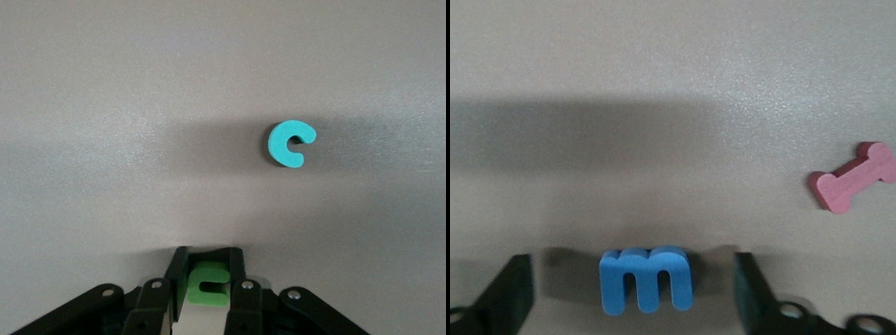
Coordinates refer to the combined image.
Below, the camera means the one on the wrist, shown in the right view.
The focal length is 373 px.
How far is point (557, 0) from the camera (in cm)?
15.3
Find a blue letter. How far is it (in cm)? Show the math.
Position in the image: (647, 278)
Edges: (600, 283), (691, 277)
Size in the image = √((691 − 600)² + (283 − 277)²) = 91 px
Actual size ≈ 3.6 cm
Depth = focal length × actual size / size in the image = 373 × 3.6 / 91 = 14.8 cm
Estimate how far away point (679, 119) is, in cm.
15.4
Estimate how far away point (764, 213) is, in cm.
15.4
